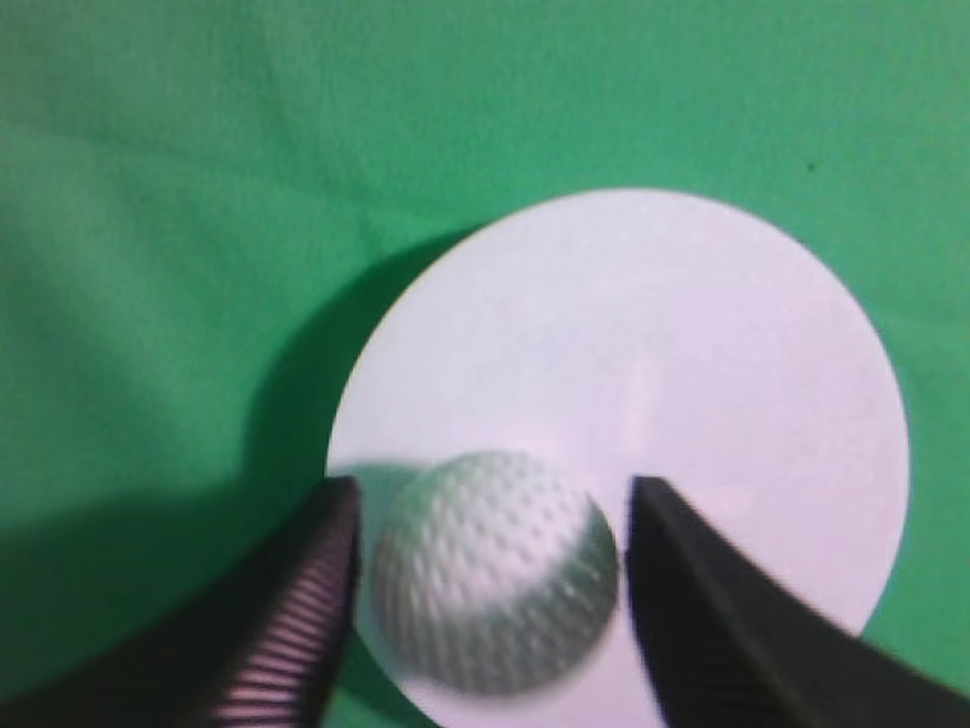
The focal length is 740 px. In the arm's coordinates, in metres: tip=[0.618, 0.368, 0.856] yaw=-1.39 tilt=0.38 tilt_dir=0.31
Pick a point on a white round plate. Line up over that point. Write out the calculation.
White round plate: pixel (614, 334)
Going straight down, the gripper lands at: (499, 534)
Offset right in the image ≈ 0.022 m
Offset up in the image ≈ 0.034 m
Image right, in the arm's axes = (cos(yaw), sin(yaw)) = (cos(-1.39), sin(-1.39)) = (0.180, -0.984)
Image up, in the arm's axes = (-sin(yaw), cos(yaw)) = (0.984, 0.180)
Move = offset right × image right + offset up × image up = 0.022 × (0.180, -0.984) + 0.034 × (0.984, 0.180) = (0.037, -0.016) m
Target = tip + move = (0.618, 0.368) + (0.037, -0.016) = (0.655, 0.352) m
Distance to move = √(0.037² + (-0.016)²) = 0.040 m
Already lined up (within 0.02 m)? 0.040 ≥ 0.02, so no
